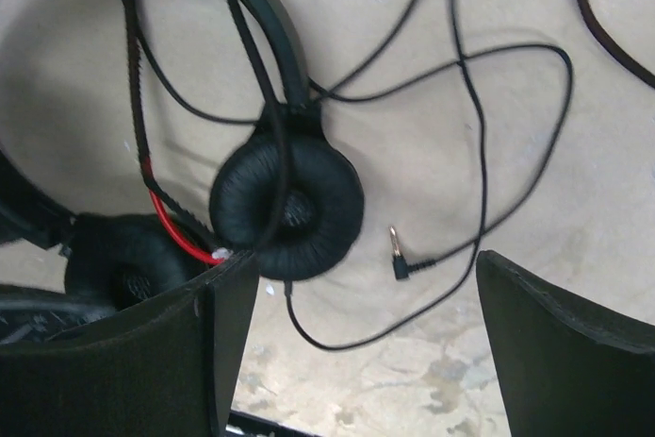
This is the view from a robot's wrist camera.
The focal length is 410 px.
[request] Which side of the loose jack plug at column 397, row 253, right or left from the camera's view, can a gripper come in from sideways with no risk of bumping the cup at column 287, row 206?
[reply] right
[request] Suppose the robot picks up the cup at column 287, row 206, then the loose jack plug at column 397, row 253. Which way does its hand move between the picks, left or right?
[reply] right
